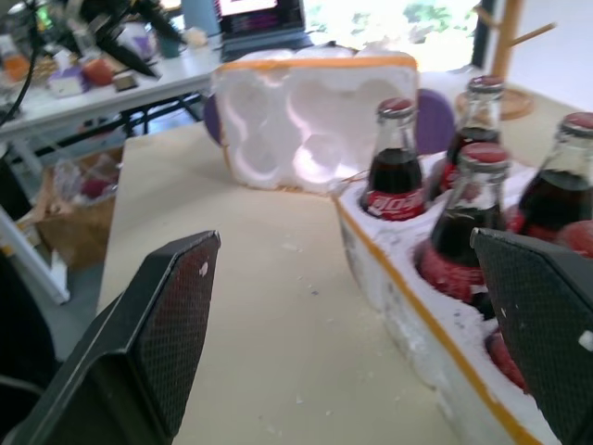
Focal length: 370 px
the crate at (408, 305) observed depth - 10.1 inches
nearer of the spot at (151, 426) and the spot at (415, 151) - the spot at (151, 426)
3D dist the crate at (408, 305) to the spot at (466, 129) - 6.6 inches
